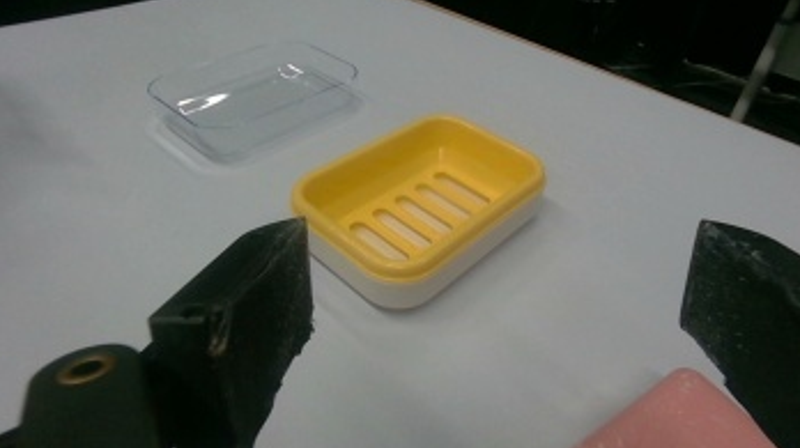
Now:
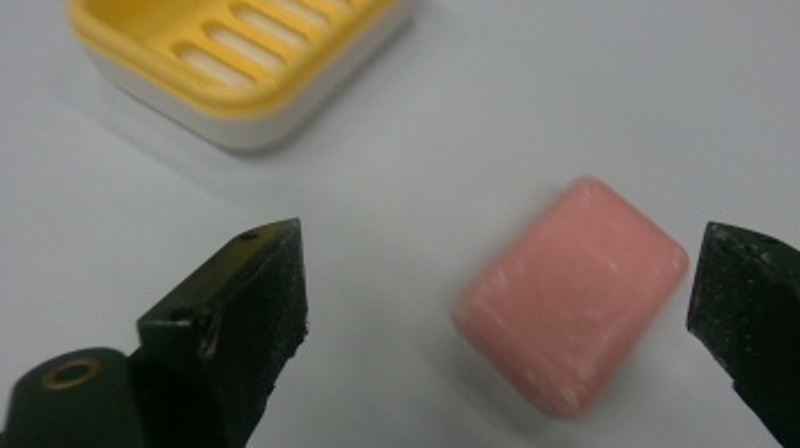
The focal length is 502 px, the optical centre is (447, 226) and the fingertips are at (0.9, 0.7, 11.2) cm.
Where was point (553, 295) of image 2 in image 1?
out of view
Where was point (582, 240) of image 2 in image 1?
[681, 426]
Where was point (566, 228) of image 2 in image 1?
[665, 412]
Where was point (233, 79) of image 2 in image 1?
[391, 252]
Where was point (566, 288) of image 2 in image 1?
out of view
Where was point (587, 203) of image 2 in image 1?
[686, 392]
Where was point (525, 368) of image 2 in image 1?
out of view
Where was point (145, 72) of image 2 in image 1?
[333, 242]
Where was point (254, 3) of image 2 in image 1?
[413, 198]
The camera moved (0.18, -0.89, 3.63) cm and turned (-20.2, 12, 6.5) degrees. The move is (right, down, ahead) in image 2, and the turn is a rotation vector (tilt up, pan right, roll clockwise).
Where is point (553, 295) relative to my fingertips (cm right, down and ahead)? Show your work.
In image 1: out of view, so can't triangulate
Depth by eye ~ 16.2 cm
Right of the camera = (x - centre x) * depth / focal length = (553 - 447) * 16.2 / 502 = 3.4 cm
Down from the camera = (y - centre y) * depth / focal length = (295 - 226) * 16.2 / 502 = 2.2 cm
From the fingertips = (right, down, depth) - fingertips = (3.4, 2.2, 16.2) - (0.9, 0.7, 11.2) = (2.5, 1.5, 5.0) cm
Is that point where the fingertips would close? no
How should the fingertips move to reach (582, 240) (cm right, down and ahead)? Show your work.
In image 1: (681, 426)
Lens distortion: small, but the parallax is too slight for a reliable depth
Depth by eye ~ 17.4 cm
Right of the camera = (x - centre x) * depth / focal length = (582 - 447) * 17.4 / 502 = 4.7 cm
Down from the camera = (y - centre y) * depth / focal length = (240 - 226) * 17.4 / 502 = 0.5 cm
From the fingertips = (right, down, depth) - fingertips = (4.7, 0.5, 17.4) - (0.9, 0.7, 11.2) = (3.8, -0.2, 6.2) cm
Is that point where the fingertips would close? no
